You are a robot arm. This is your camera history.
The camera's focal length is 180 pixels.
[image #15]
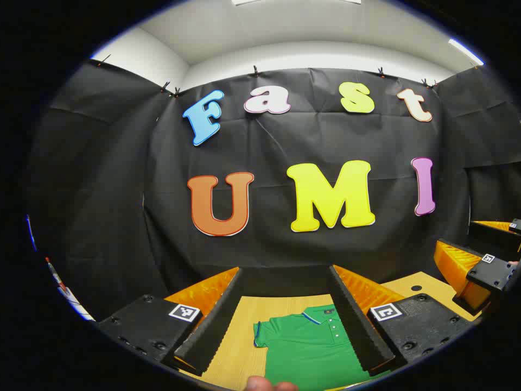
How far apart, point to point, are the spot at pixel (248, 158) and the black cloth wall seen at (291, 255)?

Roughly 0.474 metres

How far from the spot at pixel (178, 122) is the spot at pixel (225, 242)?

Roughly 0.727 metres

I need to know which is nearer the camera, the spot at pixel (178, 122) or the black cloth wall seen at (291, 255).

The black cloth wall seen at (291, 255)

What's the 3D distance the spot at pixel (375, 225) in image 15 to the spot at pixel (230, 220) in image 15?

Roughly 0.582 metres

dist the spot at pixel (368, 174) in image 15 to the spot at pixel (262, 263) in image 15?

Roughly 0.591 metres

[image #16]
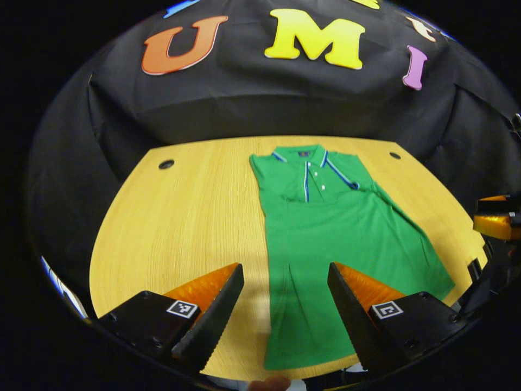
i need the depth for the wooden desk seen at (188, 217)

Roughly 0.317 metres

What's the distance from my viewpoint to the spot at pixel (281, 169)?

Roughly 0.408 metres

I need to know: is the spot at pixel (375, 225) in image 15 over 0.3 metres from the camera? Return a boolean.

True

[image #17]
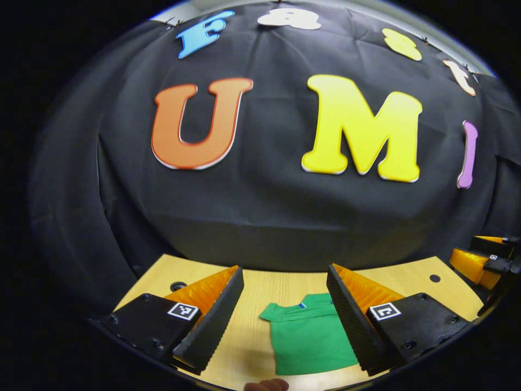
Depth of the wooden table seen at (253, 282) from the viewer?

Roughly 0.432 metres

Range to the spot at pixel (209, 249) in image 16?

Roughly 0.262 metres

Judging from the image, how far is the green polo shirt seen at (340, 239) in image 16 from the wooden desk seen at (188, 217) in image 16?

Roughly 0.282 metres

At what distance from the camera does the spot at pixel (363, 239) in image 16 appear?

Roughly 0.249 metres

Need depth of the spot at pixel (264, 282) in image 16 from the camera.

Roughly 0.218 metres

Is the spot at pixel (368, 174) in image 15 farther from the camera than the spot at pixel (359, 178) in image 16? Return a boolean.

True

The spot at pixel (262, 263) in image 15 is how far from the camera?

Roughly 0.643 metres

